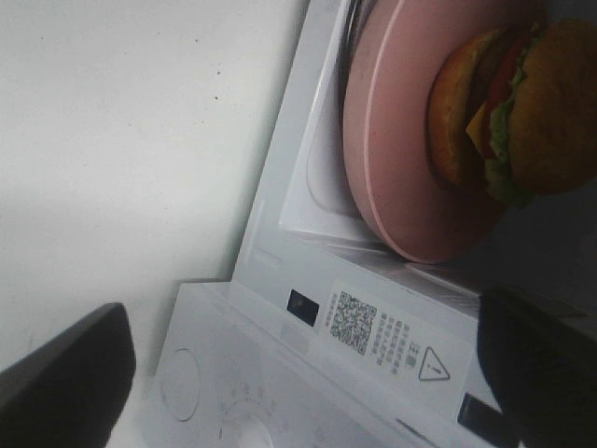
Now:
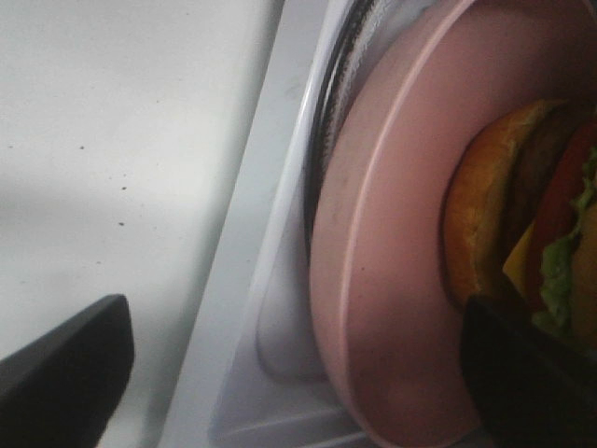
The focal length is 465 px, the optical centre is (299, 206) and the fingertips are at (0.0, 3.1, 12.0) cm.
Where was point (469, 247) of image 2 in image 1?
[445, 123]
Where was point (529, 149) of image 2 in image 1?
[486, 56]
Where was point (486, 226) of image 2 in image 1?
[456, 108]
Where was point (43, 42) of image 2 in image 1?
out of view
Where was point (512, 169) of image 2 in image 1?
[474, 70]
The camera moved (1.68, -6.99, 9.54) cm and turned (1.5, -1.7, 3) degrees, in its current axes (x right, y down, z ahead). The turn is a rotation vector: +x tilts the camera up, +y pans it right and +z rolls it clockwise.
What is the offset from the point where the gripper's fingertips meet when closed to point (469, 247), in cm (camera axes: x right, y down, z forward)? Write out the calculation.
Same point in image 1: (445, 123)
Lens distortion: small
Corrected for the turn = (445, 123) rotated by (-1.5, 1.7, -3) degrees = (455, 127)
Disparity in y = 127 - 247 = -120 px
Pixels from centre = 127 - 206 = -79 px
Depth = (focal length * move down - pixels from centre * move ahead) / disparity = (465 * (-6.99) - (-79) * 9.54) / (-120) = (-3250.35 - (-753.66)) / (-120) = -2496.69 / (-120) = 20.8 cm
Right of the camera = (x - centre x) * depth / focal length = (469 - 299) * 20.8 / 465 = 7.6 cm
Down from the camera = (y - centre y) * depth / focal length = (247 - 206) * 20.8 / 465 = 1.8 cm
Offset = (right, down, depth) - fingertips = (7.6, 1.8, 20.8) - (0.0, 3.1, 12.0) = (7.6, -1.3, 8.8) cm
Between the fingers? no
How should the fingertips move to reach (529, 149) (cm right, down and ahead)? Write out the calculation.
Same point in image 1: (486, 56)
Lens distortion: small
Corrected for the turn = (486, 56) rotated by (-1.5, 1.7, -3) degrees = (493, 58)
Disparity in y = 58 - 149 = -91 px
Pixels from centre = 58 - 206 = -148 px
Depth = (focal length * move down - pixels from centre * move ahead) / disparity = (465 * (-6.99) - (-148) * 9.54) / (-91) = (-3250.35 - (-1411.92)) / (-91) = -1838.43 / (-91) = 20.2 cm
Right of the camera = (x - centre x) * depth / focal length = (529 - 299) * 20.2 / 465 = 10.0 cm
Down from the camera = (y - centre y) * depth / focal length = (149 - 206) * 20.2 / 465 = -2.5 cm
Offset = (right, down, depth) - fingertips = (10.0, -2.5, 20.2) - (0.0, 3.1, 12.0) = (10.0, -5.6, 8.2) cm
Between the fingers? no
